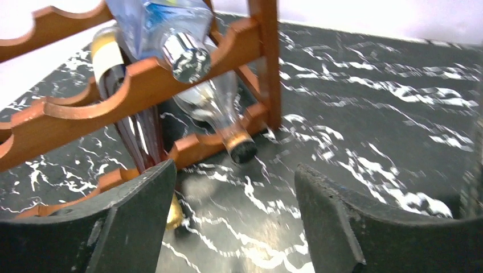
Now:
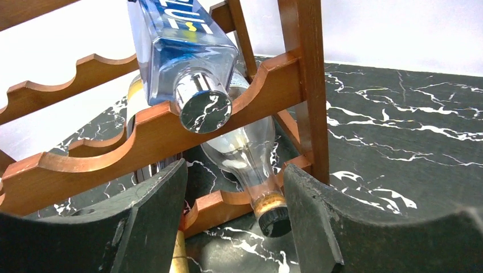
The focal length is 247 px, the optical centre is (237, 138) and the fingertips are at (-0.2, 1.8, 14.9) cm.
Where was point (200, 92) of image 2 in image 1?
[187, 49]
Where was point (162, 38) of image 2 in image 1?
[151, 3]
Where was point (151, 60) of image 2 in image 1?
[140, 21]
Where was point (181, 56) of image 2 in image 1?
[166, 17]
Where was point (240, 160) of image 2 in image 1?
[210, 109]
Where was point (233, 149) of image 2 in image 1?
[205, 99]
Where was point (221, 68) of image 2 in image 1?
[198, 28]
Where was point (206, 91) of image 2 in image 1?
[192, 49]
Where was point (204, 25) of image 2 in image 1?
out of view
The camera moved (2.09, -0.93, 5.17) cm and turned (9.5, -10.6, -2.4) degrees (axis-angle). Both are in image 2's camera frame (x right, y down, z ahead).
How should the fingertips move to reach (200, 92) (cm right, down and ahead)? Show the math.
Match in image 1: (187, 49)
Lens distortion: small
With the camera's turn undone = (187, 49) rotated by (-9.5, 10.6, 2.4) degrees = (237, 93)
Parallax in x = 237 − 200 = 37 px
Pixels from centre = 237 − 237 = 0 px
Depth = (focal length × move right − pixels from centre × move ahead) ÷ parallax = (247 × 2.09 − 0 × 5.17) ÷ 37 = (516.23 − 0) ÷ 37 = 516.23 ÷ 37 = 14.0 cm
Right of the camera = (x − centre x) × depth ÷ focal length = (200 − 237) × 14.0 ÷ 247 = -2.1 cm
Down from the camera = (y − centre y) × depth ÷ focal length = (92 − 138) × 14.0 ÷ 247 = -2.6 cm
From the fingertips = (right, down, depth) − fingertips = (-2.1, -2.6, 14.0) − (-0.2, 1.8, 14.9) = (-1.9, -4.4, -0.9) cm
Would closing now pinch that exact spot? no
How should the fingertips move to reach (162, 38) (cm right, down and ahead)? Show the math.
Match in image 1: (151, 3)
Lens distortion: small
With the camera's turn undone = (151, 3) rotated by (-9.5, 10.6, 2.4) degrees = (208, 54)
Parallax in x = 208 − 162 = 46 px
Pixels from centre = 208 − 237 = -29 px
Depth = (focal length × move right − pixels from centre × move ahead) ÷ parallax = (247 × 2.09 − (-29) × 5.17) ÷ 46 = (516.23 − (-149.93)) ÷ 46 = 666.16 ÷ 46 = 14.5 cm
Right of the camera = (x − centre x) × depth ÷ focal length = (162 − 237) × 14.5 ÷ 247 = -4.4 cm
Down from the camera = (y − centre y) × depth ÷ focal length = (38 − 138) × 14.5 ÷ 247 = -5.9 cm
From the fingertips = (right, down, depth) − fingertips = (-4.4, -5.9, 14.5) − (-0.2, 1.8, 14.9) = (-4.2, -7.7, -0.4) cm
Would closing now pinch that exact spot? no
